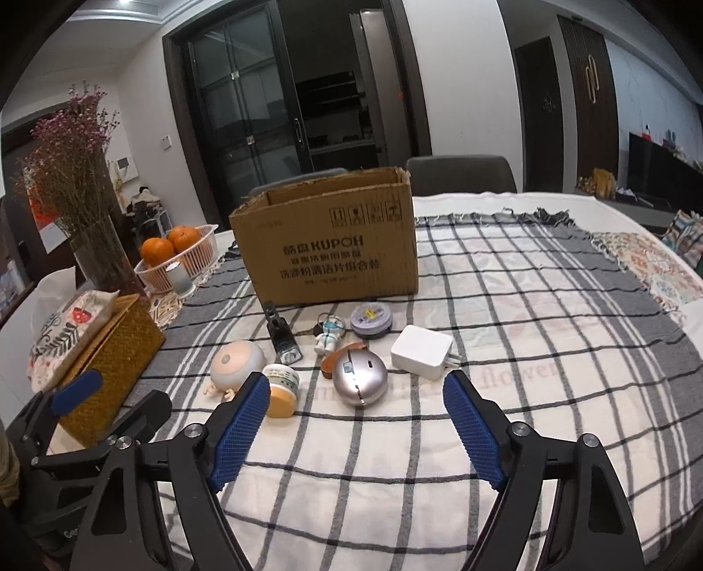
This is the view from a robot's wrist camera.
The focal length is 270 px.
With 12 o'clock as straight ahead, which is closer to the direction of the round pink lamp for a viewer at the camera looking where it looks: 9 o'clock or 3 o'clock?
9 o'clock.

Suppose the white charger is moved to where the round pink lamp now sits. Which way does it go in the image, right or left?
Left.

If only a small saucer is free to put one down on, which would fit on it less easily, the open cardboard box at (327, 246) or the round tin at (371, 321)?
The open cardboard box.

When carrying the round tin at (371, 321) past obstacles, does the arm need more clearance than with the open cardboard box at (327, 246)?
No.

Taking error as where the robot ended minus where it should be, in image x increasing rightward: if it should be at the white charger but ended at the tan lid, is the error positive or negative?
Negative.

